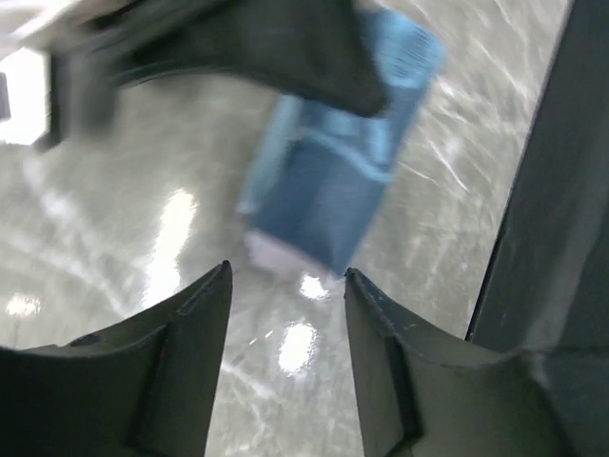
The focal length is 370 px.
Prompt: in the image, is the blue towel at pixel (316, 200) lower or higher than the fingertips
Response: higher

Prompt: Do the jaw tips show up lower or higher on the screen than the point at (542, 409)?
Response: higher

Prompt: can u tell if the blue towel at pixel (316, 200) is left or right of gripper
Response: right

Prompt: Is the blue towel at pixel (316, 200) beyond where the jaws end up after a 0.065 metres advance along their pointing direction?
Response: no

